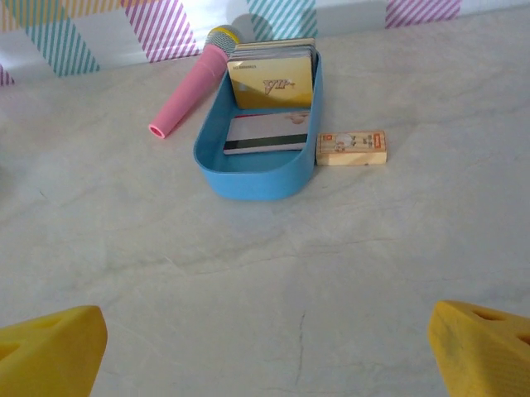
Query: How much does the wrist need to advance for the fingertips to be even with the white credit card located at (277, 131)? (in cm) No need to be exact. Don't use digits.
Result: Twenty-six centimetres.
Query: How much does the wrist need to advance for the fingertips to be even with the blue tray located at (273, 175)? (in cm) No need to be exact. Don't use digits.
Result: Seventeen centimetres.
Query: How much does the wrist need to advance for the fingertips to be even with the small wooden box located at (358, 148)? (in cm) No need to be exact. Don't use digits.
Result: Twenty-one centimetres.
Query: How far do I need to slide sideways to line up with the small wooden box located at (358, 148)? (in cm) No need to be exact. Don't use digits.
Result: Right by eight centimetres.
